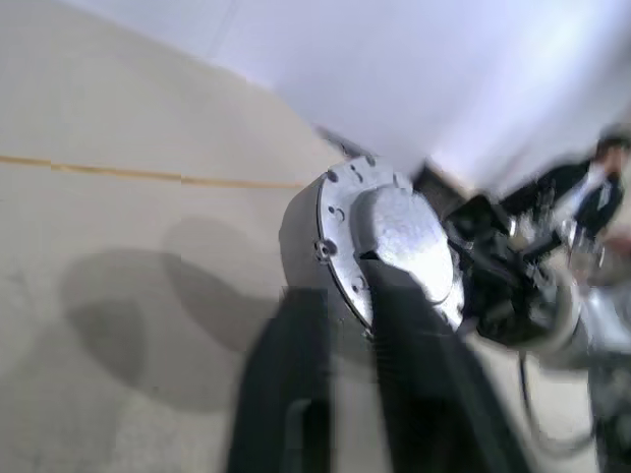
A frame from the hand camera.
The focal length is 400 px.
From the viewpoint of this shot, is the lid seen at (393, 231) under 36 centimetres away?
Yes.

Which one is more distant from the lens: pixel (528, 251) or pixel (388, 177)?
Pixel (528, 251).

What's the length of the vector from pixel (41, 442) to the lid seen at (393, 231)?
Approx. 15.1 centimetres.

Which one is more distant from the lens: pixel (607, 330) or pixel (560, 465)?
Pixel (560, 465).

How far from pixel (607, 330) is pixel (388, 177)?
Approx. 20.1 centimetres.

